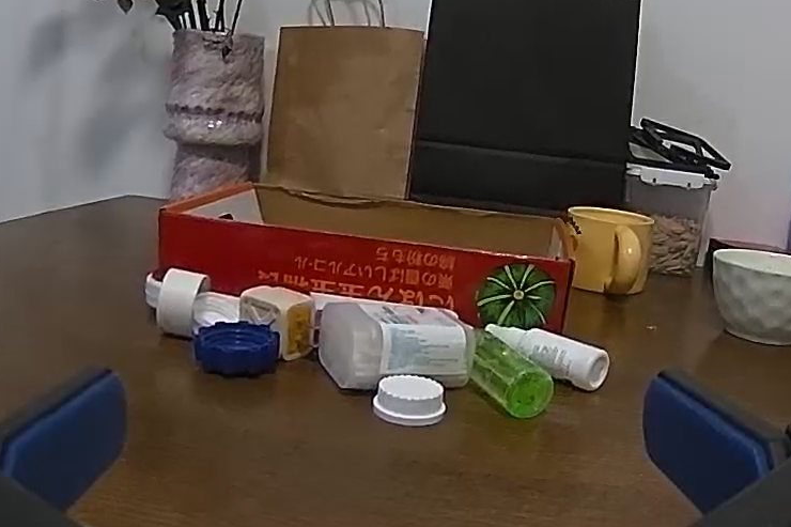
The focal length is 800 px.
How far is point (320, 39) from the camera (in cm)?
104.3
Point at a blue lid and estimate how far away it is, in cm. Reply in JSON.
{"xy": [228, 350], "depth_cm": 47.6}
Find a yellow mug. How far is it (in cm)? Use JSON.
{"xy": [614, 238], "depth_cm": 78.1}
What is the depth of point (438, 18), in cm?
94.8
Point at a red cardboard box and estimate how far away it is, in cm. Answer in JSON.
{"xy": [252, 234], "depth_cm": 62.1}
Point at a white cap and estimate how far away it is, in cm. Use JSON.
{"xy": [406, 398], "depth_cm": 43.7}
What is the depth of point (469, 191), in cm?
94.9
